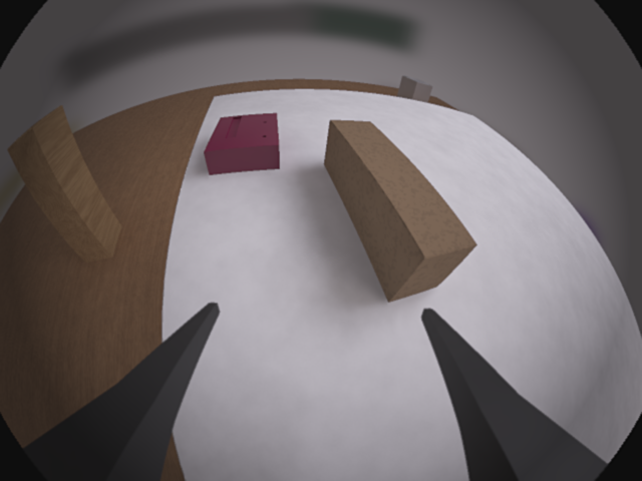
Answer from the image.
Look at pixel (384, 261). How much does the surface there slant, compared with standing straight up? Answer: 0°
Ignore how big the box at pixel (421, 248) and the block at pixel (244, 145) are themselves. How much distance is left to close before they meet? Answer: 2.2 inches
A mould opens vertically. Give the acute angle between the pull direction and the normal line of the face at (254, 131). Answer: 0°
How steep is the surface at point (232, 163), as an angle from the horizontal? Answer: 90°
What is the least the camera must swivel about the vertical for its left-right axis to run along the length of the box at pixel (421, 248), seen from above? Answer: 75°
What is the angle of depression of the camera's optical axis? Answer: 51°
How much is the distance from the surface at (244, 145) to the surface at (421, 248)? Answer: 8.4 inches
